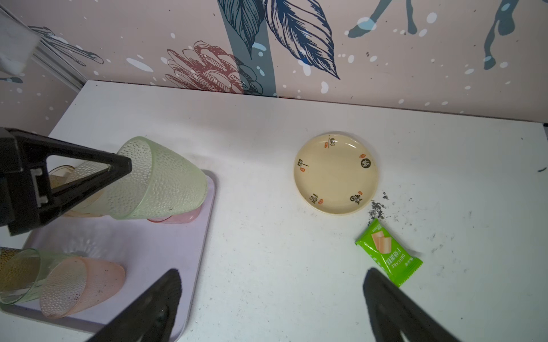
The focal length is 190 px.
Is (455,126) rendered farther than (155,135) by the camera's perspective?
No

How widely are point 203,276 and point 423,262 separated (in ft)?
1.183

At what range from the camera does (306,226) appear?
0.344 metres

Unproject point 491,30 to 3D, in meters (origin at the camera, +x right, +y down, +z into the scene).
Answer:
(0.315, -0.186, 0.276)

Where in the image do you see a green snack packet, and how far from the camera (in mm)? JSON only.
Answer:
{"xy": [388, 253], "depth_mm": 295}

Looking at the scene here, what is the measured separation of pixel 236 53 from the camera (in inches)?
16.23

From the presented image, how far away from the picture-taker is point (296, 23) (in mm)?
334

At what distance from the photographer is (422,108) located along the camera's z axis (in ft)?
1.348

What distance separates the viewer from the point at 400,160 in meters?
0.365

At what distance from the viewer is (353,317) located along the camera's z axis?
286mm

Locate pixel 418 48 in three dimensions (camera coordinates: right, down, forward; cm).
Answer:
(24.2, -18.7, 32.0)

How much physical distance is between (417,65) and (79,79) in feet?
2.962

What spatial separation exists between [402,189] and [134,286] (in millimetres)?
505

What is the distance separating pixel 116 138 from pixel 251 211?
39.6 centimetres

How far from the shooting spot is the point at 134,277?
0.347 metres

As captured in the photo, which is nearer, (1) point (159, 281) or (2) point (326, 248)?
(1) point (159, 281)

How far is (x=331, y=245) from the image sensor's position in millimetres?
326

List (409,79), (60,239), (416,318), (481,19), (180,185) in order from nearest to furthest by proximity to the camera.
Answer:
1. (416,318)
2. (180,185)
3. (481,19)
4. (409,79)
5. (60,239)
